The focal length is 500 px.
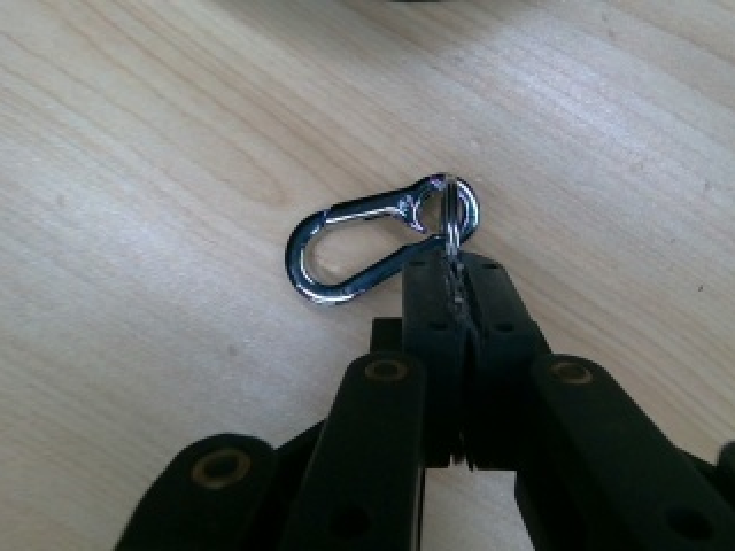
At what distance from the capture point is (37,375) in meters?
0.132

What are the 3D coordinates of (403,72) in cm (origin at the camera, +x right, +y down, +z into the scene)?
(0.9, -5.0, 12.2)

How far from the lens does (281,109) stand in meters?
0.124

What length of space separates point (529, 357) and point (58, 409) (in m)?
0.120

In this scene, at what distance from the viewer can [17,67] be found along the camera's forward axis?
12.5 centimetres

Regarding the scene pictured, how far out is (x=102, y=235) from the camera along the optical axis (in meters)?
0.129

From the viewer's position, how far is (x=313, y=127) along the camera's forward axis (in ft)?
0.407

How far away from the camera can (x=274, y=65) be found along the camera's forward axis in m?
0.123

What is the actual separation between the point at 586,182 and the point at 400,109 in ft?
0.167

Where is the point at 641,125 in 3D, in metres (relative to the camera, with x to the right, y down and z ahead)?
(0.070, -0.038, 0.121)

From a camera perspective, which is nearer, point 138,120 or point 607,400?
point 607,400

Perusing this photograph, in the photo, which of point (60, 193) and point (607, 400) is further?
point (60, 193)

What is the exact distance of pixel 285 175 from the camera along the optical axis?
0.126 meters

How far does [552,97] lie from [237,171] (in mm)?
80

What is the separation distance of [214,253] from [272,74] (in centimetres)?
4.6

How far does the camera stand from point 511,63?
0.397 feet

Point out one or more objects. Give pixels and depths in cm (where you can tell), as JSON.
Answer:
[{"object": "silver carabiner", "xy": [366, 242], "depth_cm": 12.7}, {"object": "small ring", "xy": [451, 223]}]
